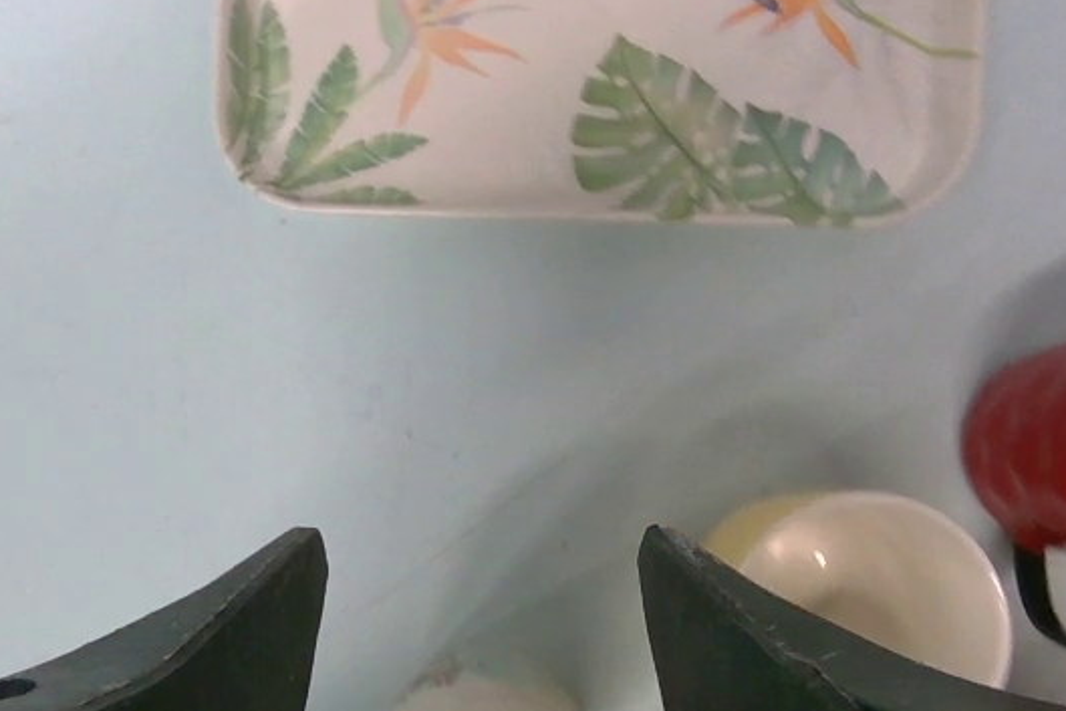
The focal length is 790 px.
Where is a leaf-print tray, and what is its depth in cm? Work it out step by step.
Position in the image: (807, 97)
Endpoints: (218, 96), (978, 96)
Span in pixels = 978 - 218 = 760 px
Actual span: about 31.0 cm
Depth = focal length * actual span / span in pixels = 790 * 31.0 / 760 = 32.2 cm
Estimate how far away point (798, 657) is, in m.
0.09
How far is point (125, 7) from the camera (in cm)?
34.6
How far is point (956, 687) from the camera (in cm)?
7.6
